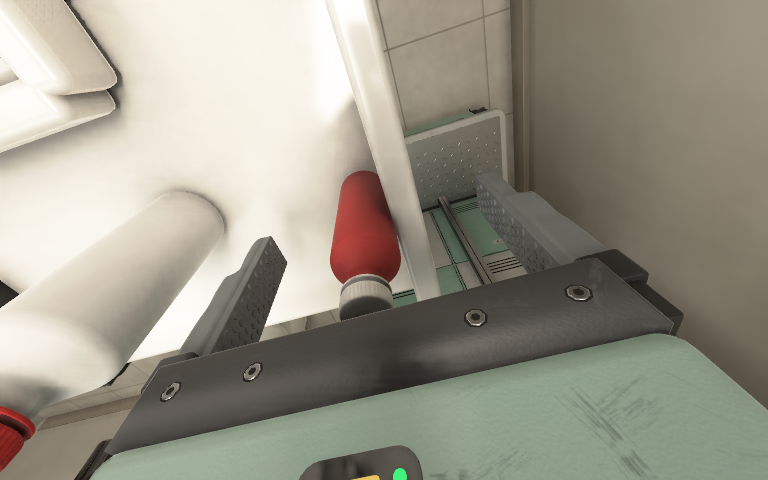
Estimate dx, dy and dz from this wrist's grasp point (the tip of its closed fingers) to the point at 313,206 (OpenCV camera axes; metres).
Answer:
(-0.044, -0.014, 0.043)

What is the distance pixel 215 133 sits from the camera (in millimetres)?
165

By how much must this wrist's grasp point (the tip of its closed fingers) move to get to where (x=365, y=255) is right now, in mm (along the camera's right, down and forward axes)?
(-2, 16, -38)

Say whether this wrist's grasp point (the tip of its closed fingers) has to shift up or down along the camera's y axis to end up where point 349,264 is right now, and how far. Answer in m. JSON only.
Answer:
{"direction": "down", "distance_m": 0.020}

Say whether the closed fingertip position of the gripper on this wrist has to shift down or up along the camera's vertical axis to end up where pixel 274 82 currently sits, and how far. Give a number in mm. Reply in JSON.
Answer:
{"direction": "up", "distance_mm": 76}

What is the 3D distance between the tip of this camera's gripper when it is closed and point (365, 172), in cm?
4.2

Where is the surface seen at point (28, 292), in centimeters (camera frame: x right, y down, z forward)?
(-13.1, 1.9, 10.3)

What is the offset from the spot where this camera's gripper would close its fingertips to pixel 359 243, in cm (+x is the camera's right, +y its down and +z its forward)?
(-0.5, 1.1, -3.7)

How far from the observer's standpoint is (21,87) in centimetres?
11.9

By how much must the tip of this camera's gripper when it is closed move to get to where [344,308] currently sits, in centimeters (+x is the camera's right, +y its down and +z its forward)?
(-0.9, 3.3, -5.5)

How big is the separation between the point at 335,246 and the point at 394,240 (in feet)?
0.084

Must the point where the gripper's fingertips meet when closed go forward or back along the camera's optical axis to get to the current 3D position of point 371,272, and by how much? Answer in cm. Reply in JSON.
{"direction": "back", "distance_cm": 4.3}

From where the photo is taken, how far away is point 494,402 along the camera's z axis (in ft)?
0.144

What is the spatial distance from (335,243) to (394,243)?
2.5 cm

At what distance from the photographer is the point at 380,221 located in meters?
0.128

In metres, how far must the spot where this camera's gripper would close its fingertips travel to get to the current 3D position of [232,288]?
0.074

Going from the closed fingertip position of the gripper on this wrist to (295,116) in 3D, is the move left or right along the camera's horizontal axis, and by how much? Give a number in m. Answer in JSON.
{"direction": "left", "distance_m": 0.046}

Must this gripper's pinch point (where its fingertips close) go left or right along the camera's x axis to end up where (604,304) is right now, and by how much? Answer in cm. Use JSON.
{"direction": "right", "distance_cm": 4.6}

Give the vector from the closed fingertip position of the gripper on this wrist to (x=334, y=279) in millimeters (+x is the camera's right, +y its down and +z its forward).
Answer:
(-36, 42, 80)

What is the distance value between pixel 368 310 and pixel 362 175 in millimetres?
99
